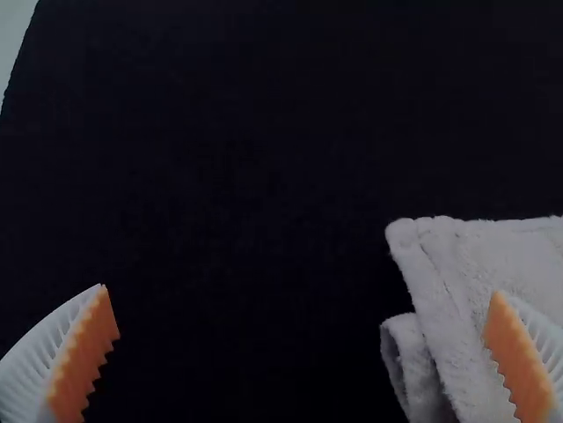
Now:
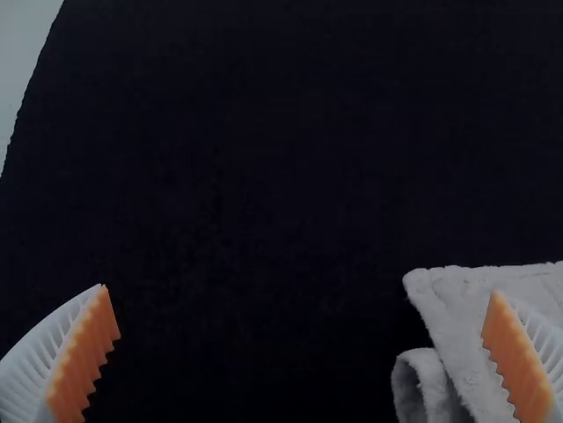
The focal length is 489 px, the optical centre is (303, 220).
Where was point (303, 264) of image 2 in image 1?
[305, 213]
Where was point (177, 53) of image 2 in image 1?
[164, 15]
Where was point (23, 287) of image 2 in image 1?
[10, 265]
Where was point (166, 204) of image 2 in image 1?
[156, 162]
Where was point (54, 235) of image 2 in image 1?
[40, 207]
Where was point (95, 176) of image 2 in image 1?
[82, 143]
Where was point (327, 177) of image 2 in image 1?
[327, 120]
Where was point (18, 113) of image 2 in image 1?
[5, 92]
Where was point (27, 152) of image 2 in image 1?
[14, 129]
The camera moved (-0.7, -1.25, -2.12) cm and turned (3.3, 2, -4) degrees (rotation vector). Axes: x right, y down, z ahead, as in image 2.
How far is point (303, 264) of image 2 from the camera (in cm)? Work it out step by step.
In image 1: (305, 213)
Lens distortion: small
With the camera's turn undone = (305, 213) rotated by (-3.3, -2, 4) degrees = (287, 241)
Disparity in y = 241 - 264 = -23 px
Pixels from centre = 241 - 220 = 21 px
Depth = (focal length * move down - pixels from centre * move ahead) / disparity = (489 * (-1.25) - 21 * (-2.12)) / (-23) = (-611.25 - (-44.52)) / (-23) = -566.73 / (-23) = 24.6 cm
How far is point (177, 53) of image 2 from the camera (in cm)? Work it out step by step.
In image 1: (164, 15)
Lens distortion: too large to triangulate
Estimated depth ≈ 34.8 cm
